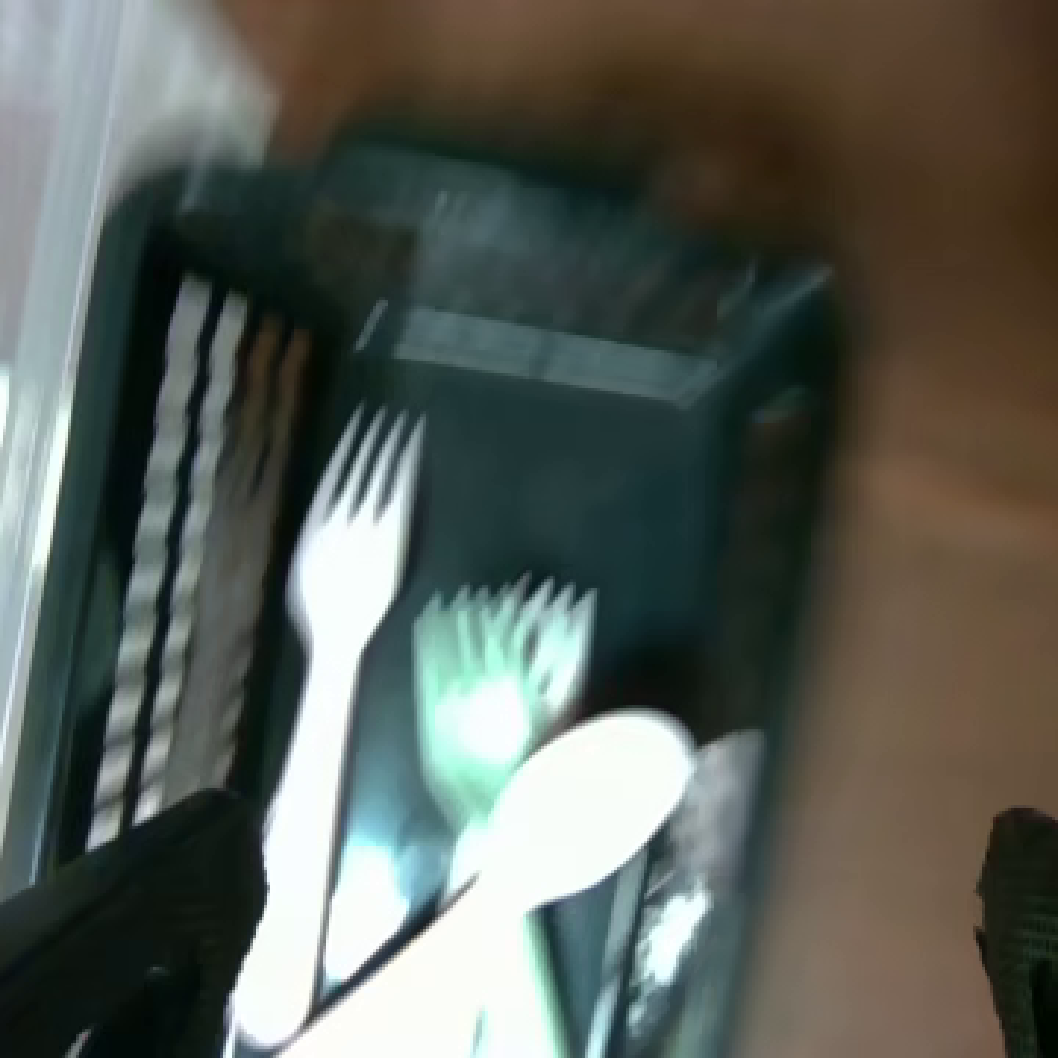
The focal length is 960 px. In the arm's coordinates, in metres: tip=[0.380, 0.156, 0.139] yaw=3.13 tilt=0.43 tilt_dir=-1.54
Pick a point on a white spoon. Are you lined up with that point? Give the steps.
White spoon: pixel (595, 794)
Where the gripper would land: (627, 663)
Offset right in the image ≈ -0.008 m
Offset up in the image ≈ -0.026 m
Image right, in the arm's axes = (cos(yaw), sin(yaw)) = (cos(3.13), sin(3.13)) = (-1.000, 0.012)
Image up, in the arm's axes = (-sin(yaw), cos(yaw)) = (-0.012, -1.000)
Move = offset right × image right + offset up × image up = -0.008 × (-1.000, 0.012) + (-0.026) × (-0.012, -1.000) = (0.008, 0.026) m
Target = tip + move = (0.380, 0.156) + (0.008, 0.026) = (0.388, 0.182) m
Length of the move = √(0.008² + 0.026²) = 0.027 m
Lined up (within 0.02 m)? 0.027 ≥ 0.02, so no
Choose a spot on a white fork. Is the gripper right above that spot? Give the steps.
White fork: pixel (351, 542)
Where the gripper would land: (627, 663)
Offset right in the image ≈ -0.068 m
Offset up in the image ≈ 0.031 m
Image right, in the arm's axes = (cos(yaw), sin(yaw)) = (cos(3.13), sin(3.13)) = (-1.000, 0.012)
Image up, in the arm's axes = (-sin(yaw), cos(yaw)) = (-0.012, -1.000)
Move = offset right × image right + offset up × image up = -0.068 × (-1.000, 0.012) + 0.031 × (-0.012, -1.000) = (0.068, -0.032) m
Target = tip + move = (0.380, 0.156) + (0.068, -0.032) = (0.448, 0.124) m
Length of the move = √(0.068² + (-0.032)²) = 0.075 m
Lined up (within 0.02 m)? 0.075 ≥ 0.02, so no
